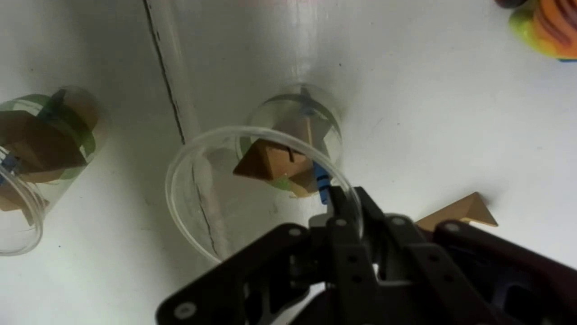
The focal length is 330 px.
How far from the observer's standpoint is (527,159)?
223mm

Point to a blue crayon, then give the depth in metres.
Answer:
[322,181], 0.168 metres

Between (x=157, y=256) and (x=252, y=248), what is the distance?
0.29 m

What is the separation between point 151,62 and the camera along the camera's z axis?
0.23 meters

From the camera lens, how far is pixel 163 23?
0.717 feet

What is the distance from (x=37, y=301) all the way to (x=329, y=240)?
539 mm

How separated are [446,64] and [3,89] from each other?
0.34 metres

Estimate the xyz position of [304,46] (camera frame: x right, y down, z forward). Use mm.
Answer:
(8, -75, 210)

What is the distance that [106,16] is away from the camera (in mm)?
223

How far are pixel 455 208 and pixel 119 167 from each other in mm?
283

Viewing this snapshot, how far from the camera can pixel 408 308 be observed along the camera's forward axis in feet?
0.28

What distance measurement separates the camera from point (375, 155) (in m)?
0.24

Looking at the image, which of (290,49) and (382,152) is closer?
(290,49)

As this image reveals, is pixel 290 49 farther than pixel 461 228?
Yes

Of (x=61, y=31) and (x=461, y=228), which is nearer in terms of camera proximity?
(x=461, y=228)

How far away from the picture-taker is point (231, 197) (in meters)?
0.28

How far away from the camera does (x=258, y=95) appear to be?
0.23 meters

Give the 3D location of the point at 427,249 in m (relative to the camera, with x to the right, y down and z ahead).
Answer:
(0.042, 0.026, 0.101)

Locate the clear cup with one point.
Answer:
[246, 131]
